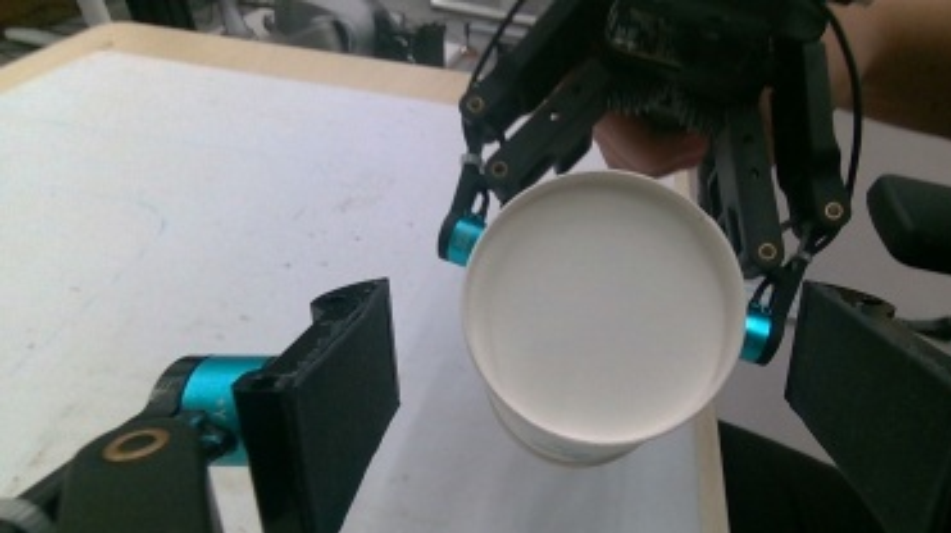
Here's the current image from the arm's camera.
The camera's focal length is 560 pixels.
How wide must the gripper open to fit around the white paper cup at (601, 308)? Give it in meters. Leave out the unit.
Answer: 0.060
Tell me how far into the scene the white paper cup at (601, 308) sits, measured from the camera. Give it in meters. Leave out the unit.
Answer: 0.116
